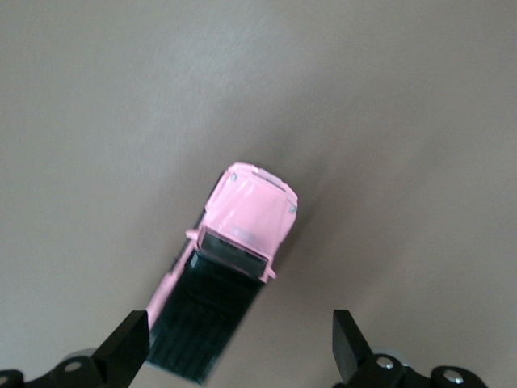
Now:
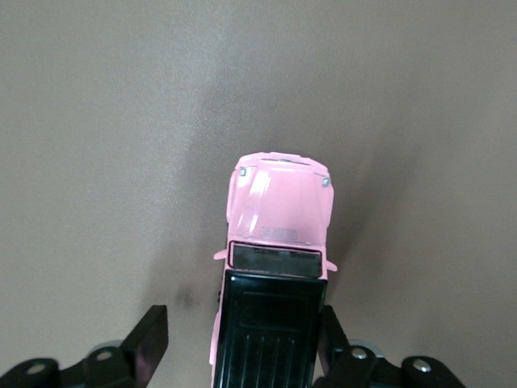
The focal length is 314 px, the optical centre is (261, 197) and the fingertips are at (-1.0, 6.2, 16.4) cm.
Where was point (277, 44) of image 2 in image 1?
[285, 76]
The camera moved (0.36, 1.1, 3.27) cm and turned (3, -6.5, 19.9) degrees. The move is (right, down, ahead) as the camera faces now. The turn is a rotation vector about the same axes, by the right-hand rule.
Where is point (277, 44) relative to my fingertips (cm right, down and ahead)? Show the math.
In image 1: (285, 76)
Lens distortion: small
Without the rotation = (285, 76) rotated by (-3, 6.5, -19.9) degrees = (280, 86)
Shift in y = 86 - 44 = 42 px
Pixels from centre = 86 - 197 = -111 px
Depth = (focal length * move down - pixels from centre * move ahead) / shift = (314 * 1.1 - (-111) * 3.27) / 42 = (345.4 - (-362.97)) / 42 = 708.37 / 42 = 16.9 cm
Right of the camera = (x - centre x) * depth / focal length = (277 - 261) * 16.9 / 314 = 0.9 cm
Down from the camera = (y - centre y) * depth / focal length = (44 - 197) * 16.9 / 314 = -8.2 cm
From the fingertips = (right, down, depth) - fingertips = (0.9, -8.2, 16.9) - (-1.0, 6.2, 16.4) = (1.9, -14.4, 0.5) cm
Would the fingertips close on that exact spot? no
